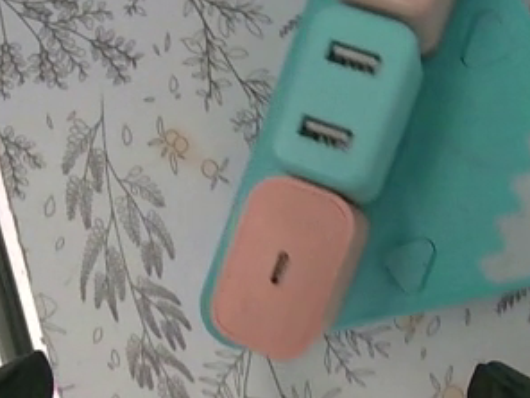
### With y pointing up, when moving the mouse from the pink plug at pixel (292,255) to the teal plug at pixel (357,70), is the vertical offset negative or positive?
positive

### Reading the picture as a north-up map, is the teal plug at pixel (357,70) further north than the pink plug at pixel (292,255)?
yes

